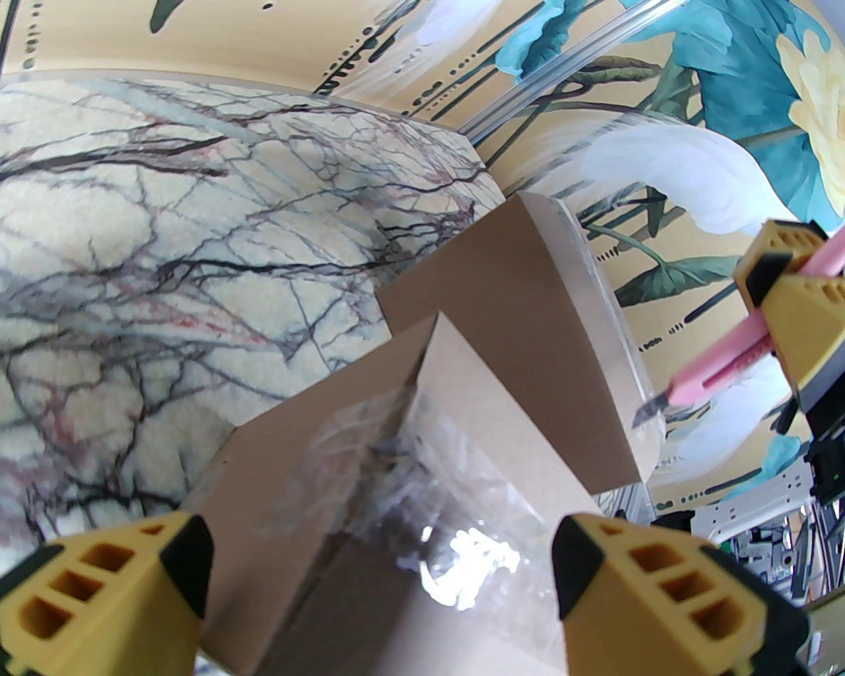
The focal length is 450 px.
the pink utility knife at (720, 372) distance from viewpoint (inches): 5.2
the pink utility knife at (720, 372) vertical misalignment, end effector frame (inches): up by 0.2
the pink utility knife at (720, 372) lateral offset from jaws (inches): right by 5.5
